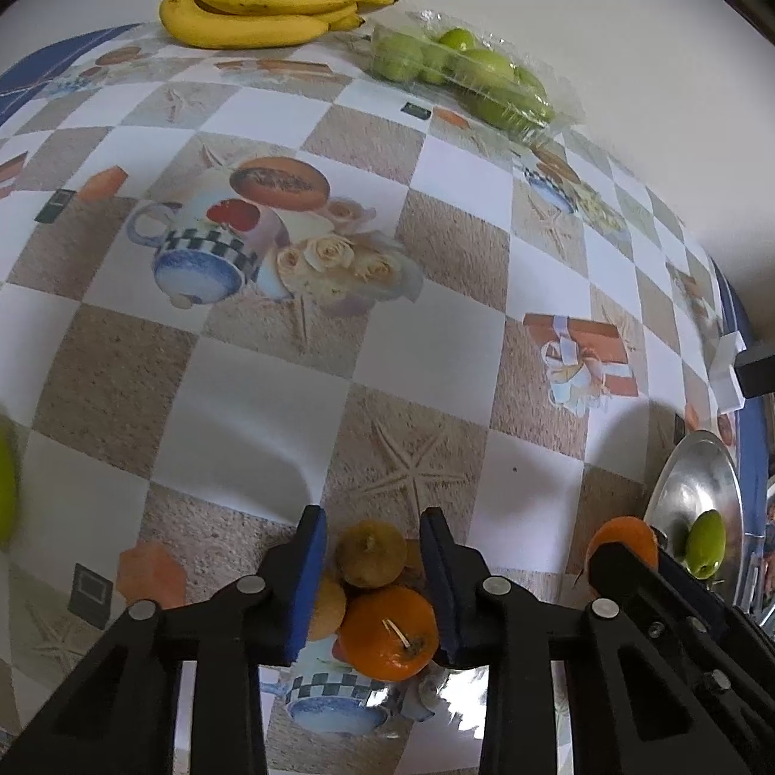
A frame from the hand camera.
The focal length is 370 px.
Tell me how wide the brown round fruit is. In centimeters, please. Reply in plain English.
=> Around 2.7 cm across.
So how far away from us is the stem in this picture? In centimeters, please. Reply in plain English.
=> Looks like 10.2 cm.
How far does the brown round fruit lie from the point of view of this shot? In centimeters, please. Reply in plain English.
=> The depth is 12.0 cm.
